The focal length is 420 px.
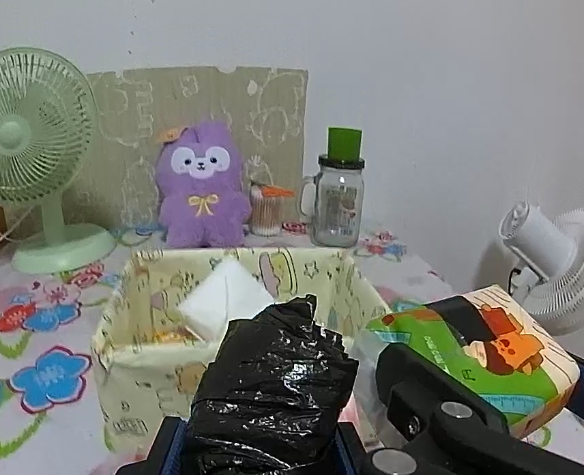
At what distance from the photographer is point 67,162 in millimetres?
477

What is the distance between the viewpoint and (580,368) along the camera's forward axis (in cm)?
11.9

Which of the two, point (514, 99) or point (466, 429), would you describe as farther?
point (514, 99)

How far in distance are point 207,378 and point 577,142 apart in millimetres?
1107

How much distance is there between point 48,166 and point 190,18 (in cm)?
35.3

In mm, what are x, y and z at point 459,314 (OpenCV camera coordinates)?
(58, 25, 135)

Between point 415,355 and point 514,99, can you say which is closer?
point 415,355

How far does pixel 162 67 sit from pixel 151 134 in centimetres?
12.0

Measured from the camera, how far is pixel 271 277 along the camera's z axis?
0.376 meters

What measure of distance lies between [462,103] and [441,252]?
12.83 inches

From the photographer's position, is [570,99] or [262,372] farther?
[570,99]

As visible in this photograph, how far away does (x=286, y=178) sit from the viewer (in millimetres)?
761

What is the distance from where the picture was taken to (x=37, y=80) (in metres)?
0.418

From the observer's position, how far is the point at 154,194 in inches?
28.25

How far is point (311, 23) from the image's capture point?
67.5 cm

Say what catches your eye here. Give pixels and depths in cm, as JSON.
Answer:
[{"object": "black plastic bag roll", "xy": [269, 429], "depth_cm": 8.9}, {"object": "yellow fabric box", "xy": [140, 369], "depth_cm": 21.8}]

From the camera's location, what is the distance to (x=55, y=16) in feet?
1.857

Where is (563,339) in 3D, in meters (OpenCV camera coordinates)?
(0.859, 0.269, 1.088)
